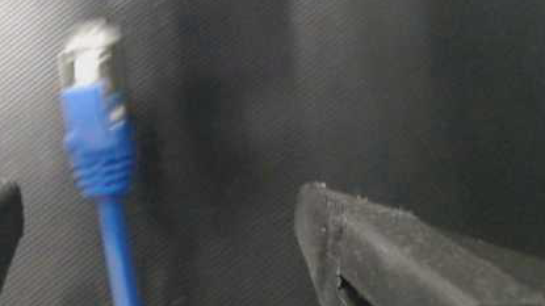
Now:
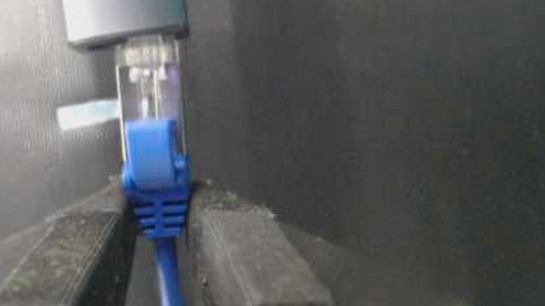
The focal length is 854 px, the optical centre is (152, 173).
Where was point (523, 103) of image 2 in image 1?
out of view
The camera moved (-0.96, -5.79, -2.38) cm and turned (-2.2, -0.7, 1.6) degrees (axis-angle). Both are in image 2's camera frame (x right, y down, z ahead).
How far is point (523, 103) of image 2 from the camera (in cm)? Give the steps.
Match in image 1: out of view, so can't triangulate
Depth by eye ≈ 21.2 cm
